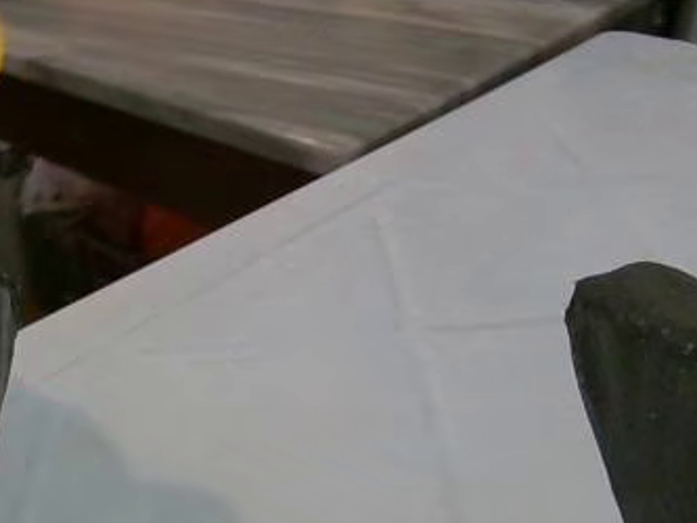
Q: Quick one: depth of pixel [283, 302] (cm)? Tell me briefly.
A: 30.1 cm.
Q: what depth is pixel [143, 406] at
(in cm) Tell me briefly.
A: Maybe 24.4 cm.
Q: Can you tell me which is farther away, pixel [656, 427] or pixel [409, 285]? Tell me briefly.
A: I think pixel [409, 285].
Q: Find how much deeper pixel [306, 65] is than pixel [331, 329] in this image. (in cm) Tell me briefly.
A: My estimate is 24.8 cm.
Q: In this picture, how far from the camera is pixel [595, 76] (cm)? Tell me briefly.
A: 56.5 cm from the camera.
